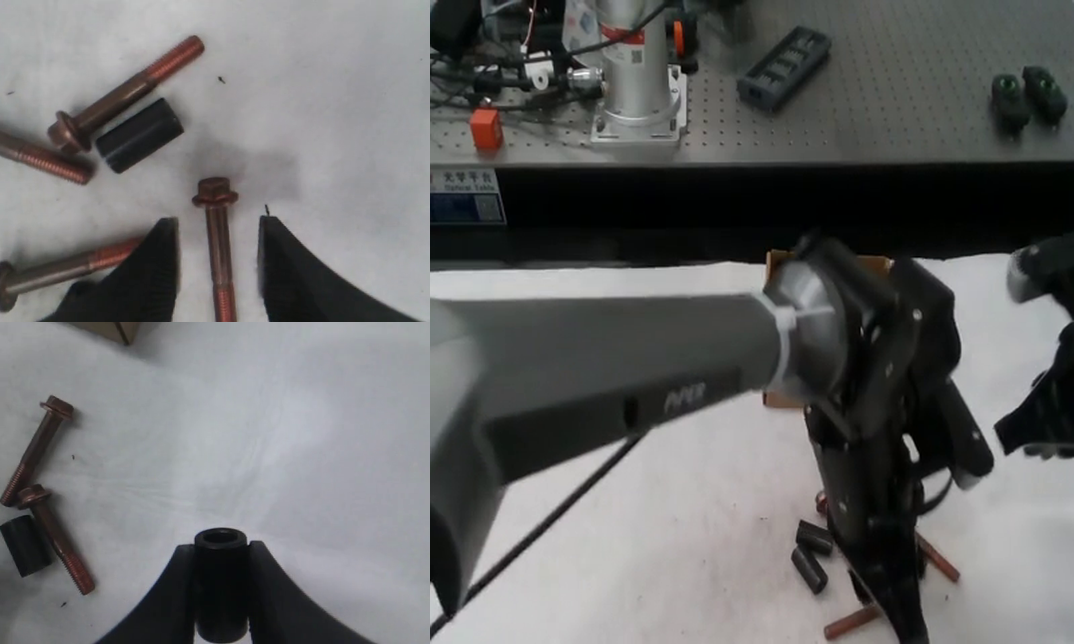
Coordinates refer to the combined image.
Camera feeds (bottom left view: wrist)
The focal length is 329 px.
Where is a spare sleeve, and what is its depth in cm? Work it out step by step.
Position in the image: (23, 543)
Edge pixels: (15, 518), (39, 570)
Apparent size = √((39 - 15)² + (570 - 518)²) = 57 px
Real size ≈ 3.4 cm
Distance from the camera = focal length × real size / apparent size = 329 × 3.4 / 57 = 19.6 cm
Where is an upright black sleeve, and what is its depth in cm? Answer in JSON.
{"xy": [221, 583], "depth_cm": 10.2}
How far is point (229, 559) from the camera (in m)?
0.10
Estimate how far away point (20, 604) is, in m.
0.21
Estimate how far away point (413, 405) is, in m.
0.22
